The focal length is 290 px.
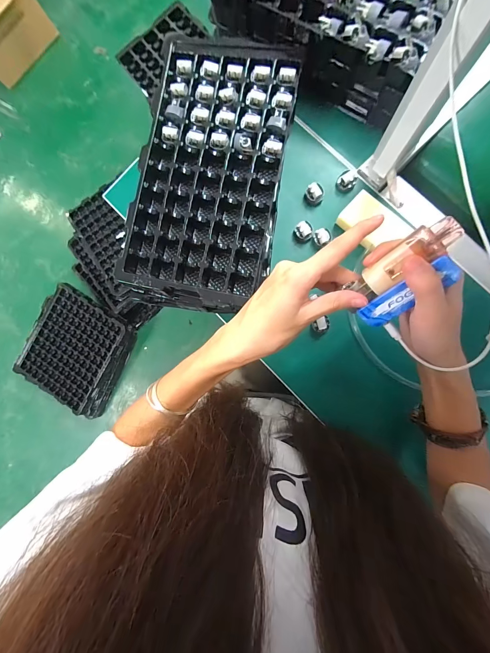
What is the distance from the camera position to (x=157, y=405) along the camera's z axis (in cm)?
31.3

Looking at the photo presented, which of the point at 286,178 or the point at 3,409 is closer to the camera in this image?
the point at 286,178

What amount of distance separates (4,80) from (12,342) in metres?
1.203

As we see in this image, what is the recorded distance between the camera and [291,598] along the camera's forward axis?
0.174 m

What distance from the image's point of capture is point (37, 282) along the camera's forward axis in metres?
1.290

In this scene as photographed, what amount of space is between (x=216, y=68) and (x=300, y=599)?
0.581 meters

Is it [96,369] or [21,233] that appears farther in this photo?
[21,233]

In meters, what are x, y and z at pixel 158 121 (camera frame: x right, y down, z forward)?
(-0.123, -0.292, 0.406)

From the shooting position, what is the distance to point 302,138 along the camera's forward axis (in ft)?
1.432

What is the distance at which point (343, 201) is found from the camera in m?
0.429

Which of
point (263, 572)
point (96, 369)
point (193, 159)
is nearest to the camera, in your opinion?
point (263, 572)

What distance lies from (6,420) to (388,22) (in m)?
1.715

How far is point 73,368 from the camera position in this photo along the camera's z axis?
1.142 meters

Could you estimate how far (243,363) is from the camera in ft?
0.859

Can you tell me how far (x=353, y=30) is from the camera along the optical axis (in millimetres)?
339

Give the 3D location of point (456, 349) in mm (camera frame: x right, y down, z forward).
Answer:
(182, 20, 245)

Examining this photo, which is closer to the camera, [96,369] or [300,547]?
[300,547]

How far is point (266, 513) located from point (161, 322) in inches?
42.81

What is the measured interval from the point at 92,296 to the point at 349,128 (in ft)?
3.757

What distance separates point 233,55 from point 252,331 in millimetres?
409

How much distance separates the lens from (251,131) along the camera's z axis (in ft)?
1.291

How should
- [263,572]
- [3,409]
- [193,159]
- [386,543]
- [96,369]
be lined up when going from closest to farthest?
[263,572]
[386,543]
[193,159]
[96,369]
[3,409]

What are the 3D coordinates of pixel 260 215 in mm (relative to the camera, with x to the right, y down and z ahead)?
(22, -158, 405)
